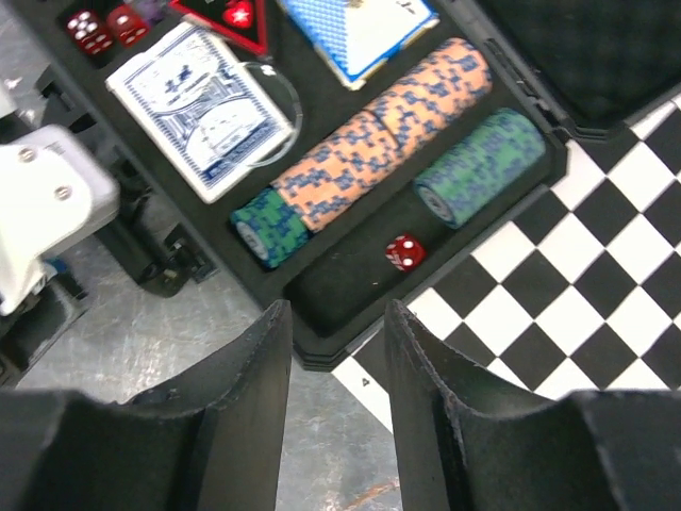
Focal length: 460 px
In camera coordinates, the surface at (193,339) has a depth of 0.32 meters.
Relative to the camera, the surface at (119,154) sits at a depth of 0.27 meters.
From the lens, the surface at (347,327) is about 0.28 meters away.
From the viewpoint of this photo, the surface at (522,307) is 0.33 meters away.
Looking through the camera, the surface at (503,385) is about 0.08 meters away.
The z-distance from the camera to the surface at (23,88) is 0.32 meters.
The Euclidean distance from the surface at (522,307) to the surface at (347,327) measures 0.14 meters.
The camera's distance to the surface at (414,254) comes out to 0.28 meters.
